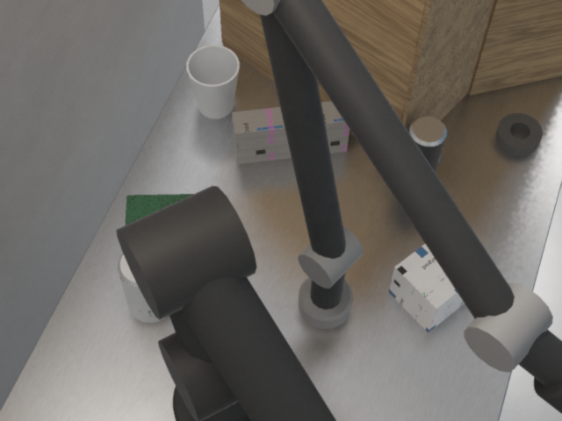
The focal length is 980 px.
[request] Compute the depth of the cup @ (213, 72) in camera coordinates. Report lengths in m. A rough figure will do.
[reply] 1.5
[request] How far into the scene is the spot at (40, 10), counting from the camera (m)? A rough figure will do.
[reply] 1.3
[request] Compute the depth of the spot at (245, 35) in camera coordinates. Report lengths in m. A rough figure will do.
[reply] 1.6
[request] The spot at (403, 72) further away than the spot at (248, 388)? Write 1 for yes and 0 for no.
[reply] 1
[request] Where along the depth axis is the spot at (247, 81), counting from the camera (m)? A rough figure will do.
[reply] 1.6
